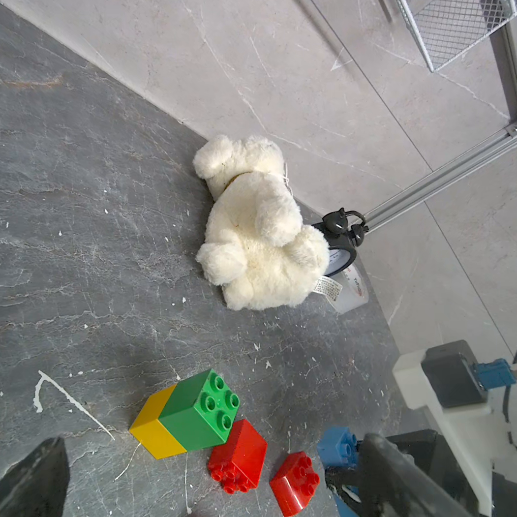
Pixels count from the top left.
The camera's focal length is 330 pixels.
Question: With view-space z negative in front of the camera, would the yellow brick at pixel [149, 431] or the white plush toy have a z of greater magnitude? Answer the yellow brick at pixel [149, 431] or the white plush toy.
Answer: The white plush toy

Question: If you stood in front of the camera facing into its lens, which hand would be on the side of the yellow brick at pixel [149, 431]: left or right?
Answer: Right

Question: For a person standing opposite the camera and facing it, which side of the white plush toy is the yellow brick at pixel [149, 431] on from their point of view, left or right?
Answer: Right

